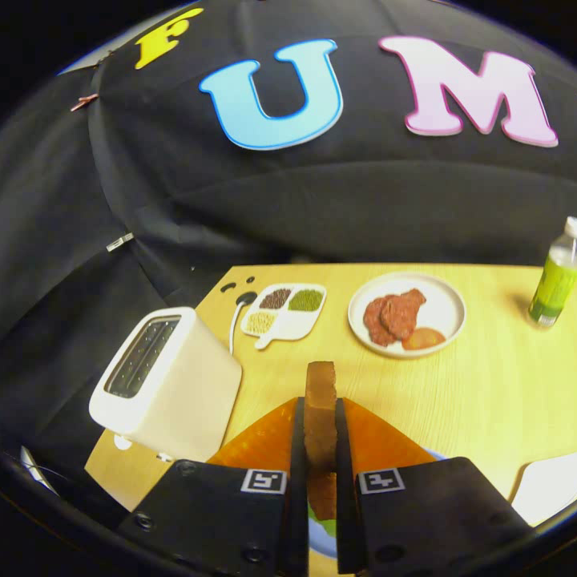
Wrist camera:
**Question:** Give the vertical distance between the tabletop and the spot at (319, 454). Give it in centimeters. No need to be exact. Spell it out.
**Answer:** twenty-three centimetres

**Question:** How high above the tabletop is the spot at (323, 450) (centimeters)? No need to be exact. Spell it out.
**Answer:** twenty-three centimetres

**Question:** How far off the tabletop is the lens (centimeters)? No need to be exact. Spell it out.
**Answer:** thirty-four centimetres

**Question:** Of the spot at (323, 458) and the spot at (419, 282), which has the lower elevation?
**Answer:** the spot at (419, 282)

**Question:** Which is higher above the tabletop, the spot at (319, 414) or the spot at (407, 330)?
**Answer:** the spot at (319, 414)

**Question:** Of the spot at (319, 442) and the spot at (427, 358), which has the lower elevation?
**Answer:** the spot at (427, 358)

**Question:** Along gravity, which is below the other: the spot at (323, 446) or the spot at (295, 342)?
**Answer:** the spot at (295, 342)

